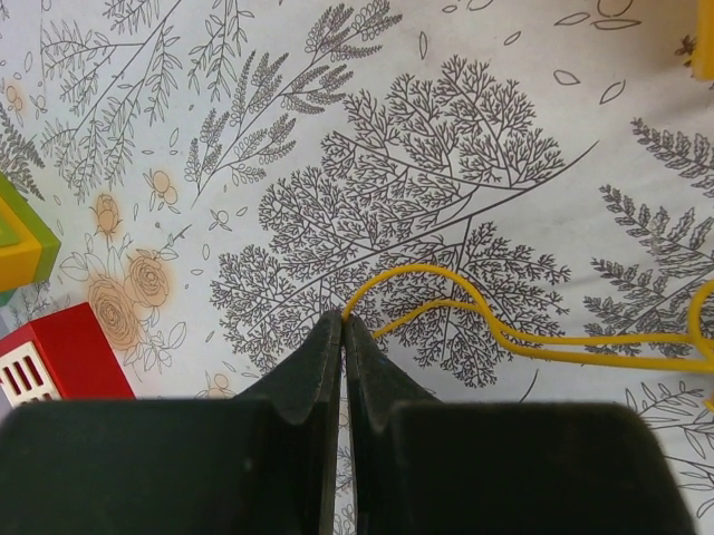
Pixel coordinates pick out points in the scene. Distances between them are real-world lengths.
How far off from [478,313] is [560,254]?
3.2 cm

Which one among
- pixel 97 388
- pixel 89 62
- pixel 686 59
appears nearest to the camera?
pixel 686 59

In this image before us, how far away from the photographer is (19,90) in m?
0.221

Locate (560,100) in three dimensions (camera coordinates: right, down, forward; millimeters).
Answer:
(58, -47, 119)

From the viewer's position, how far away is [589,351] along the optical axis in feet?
0.435

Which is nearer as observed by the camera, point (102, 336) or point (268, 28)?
point (268, 28)

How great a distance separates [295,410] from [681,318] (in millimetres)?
112

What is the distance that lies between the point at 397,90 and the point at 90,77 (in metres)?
0.148

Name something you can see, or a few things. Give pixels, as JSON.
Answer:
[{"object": "yellow cable", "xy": [415, 268]}]

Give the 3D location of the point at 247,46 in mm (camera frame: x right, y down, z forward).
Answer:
(-37, -81, 157)

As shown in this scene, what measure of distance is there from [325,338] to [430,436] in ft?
0.278

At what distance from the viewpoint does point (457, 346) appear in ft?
0.497

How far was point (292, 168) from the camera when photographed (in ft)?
0.531

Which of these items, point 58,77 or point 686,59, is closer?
point 686,59

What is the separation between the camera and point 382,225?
0.152 meters

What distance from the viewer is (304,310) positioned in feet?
0.582

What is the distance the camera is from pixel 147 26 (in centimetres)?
17.4

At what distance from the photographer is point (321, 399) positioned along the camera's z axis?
0.078 m
